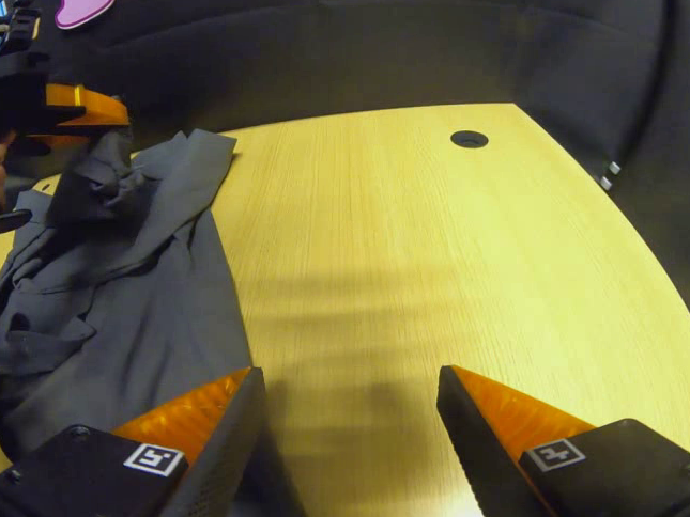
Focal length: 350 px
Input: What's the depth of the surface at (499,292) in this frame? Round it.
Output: The camera is separated from the surface at (499,292) by 26 cm.
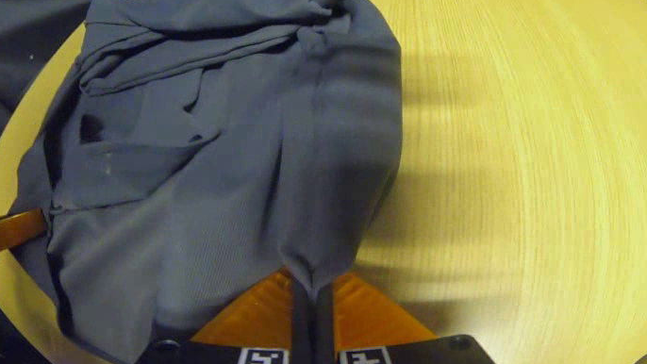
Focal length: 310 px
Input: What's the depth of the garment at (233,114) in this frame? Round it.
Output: The camera is separated from the garment at (233,114) by 19 cm.
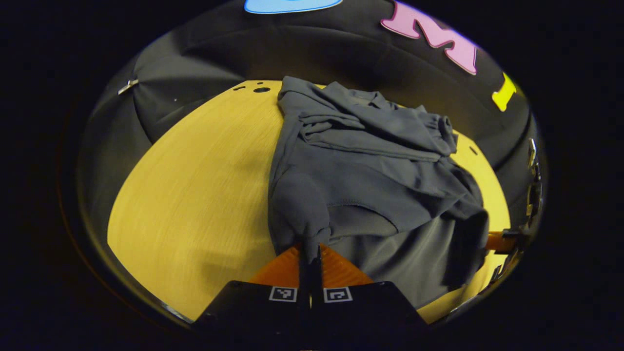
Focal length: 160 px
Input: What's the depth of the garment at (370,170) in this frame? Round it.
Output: The camera is separated from the garment at (370,170) by 21 cm.
